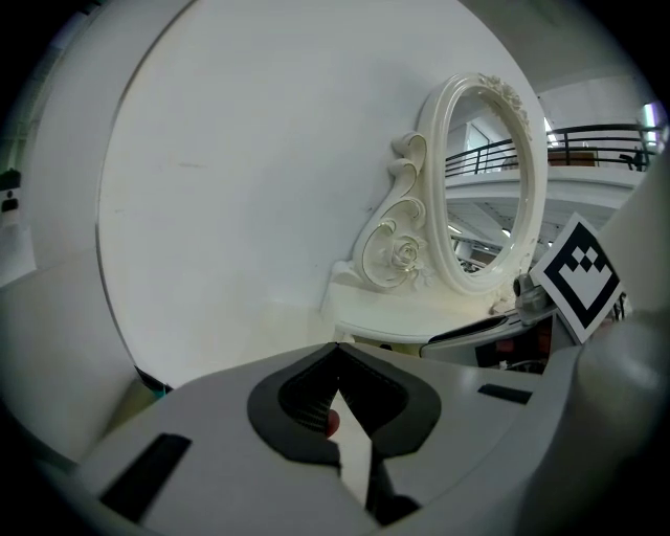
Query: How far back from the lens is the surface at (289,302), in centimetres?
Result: about 33.7 cm
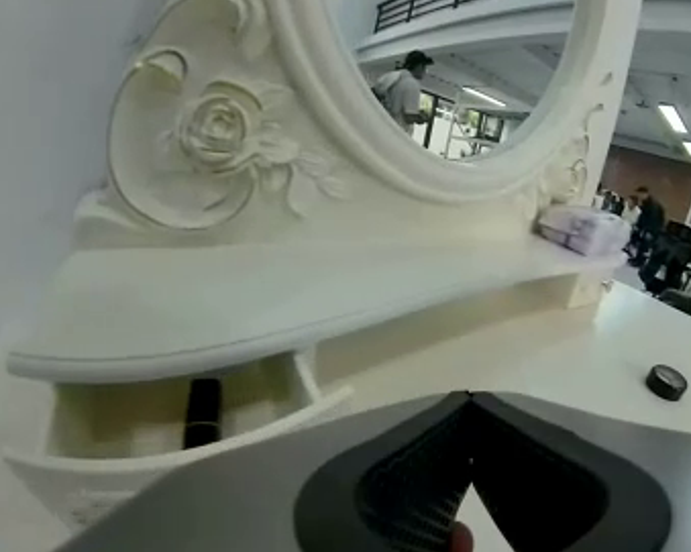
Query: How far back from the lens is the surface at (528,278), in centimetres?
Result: about 28.9 cm
